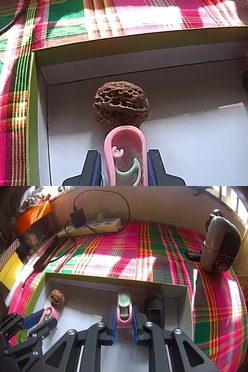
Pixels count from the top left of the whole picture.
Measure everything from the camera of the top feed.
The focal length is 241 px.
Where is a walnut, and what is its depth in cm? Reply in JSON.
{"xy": [121, 107], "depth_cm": 12.9}
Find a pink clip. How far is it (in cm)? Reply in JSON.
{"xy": [122, 143], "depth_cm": 12.5}
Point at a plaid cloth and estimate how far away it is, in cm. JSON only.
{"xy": [122, 3], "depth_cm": 23.3}
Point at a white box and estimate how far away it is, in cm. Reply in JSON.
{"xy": [200, 143], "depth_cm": 14.2}
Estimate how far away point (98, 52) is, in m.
0.153
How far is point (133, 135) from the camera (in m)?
0.125
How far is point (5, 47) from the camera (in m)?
0.198
